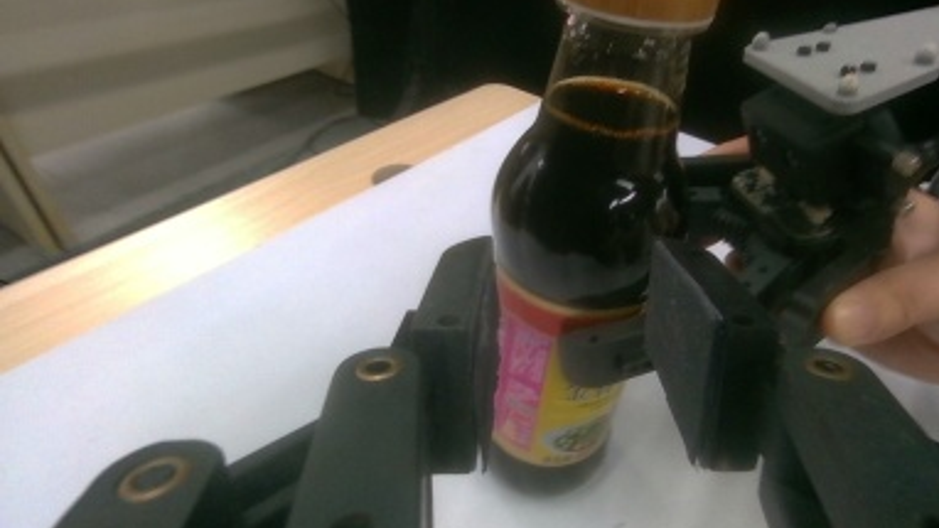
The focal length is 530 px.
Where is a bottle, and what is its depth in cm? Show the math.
Pixel: (588, 192)
Opposite edges: (492, 202), (681, 231)
Apparent size = √((681 − 492)² + (231 − 202)²) = 191 px
Actual size ≈ 6.0 cm
Distance from the camera = focal length × actual size / apparent size = 530 × 6.0 / 191 = 16.6 cm
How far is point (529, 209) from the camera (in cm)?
16.0
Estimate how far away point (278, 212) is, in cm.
43.5
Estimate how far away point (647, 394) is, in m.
0.31
